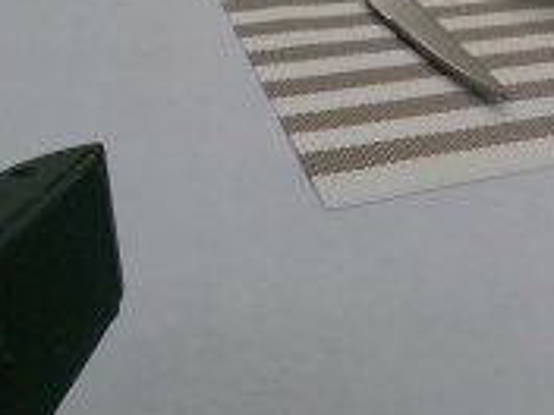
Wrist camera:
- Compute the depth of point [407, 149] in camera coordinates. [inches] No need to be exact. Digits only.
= 9
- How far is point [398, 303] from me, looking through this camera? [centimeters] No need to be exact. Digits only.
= 17
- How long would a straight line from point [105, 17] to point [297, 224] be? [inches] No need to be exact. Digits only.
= 6
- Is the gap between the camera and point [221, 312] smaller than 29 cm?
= yes
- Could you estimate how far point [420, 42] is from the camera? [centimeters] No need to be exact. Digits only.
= 26
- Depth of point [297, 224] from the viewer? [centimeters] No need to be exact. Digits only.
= 20
